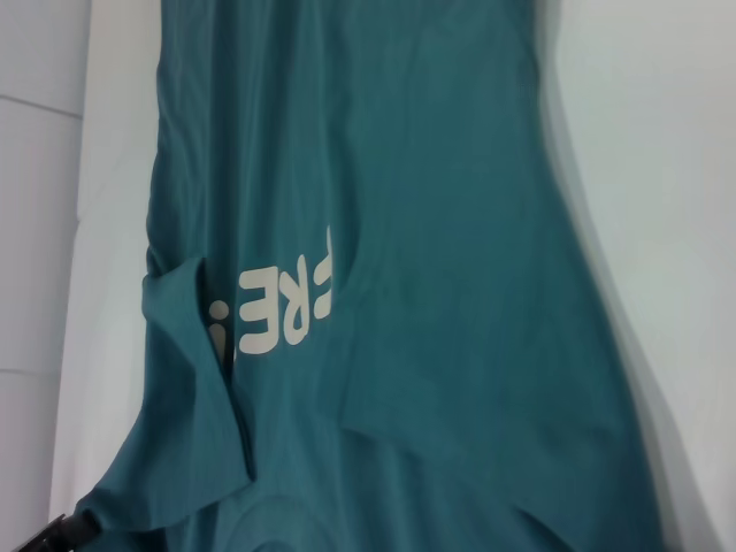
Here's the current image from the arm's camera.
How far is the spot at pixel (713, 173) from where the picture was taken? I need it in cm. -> 21.4 centimeters.
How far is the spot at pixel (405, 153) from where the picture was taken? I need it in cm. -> 33.1 centimeters.
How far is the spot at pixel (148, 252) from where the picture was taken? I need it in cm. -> 59.8 centimeters.
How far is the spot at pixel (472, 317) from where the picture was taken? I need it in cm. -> 27.5 centimeters.
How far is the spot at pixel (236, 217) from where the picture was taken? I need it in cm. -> 49.3 centimeters.
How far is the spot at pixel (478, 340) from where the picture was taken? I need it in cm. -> 26.9 centimeters.
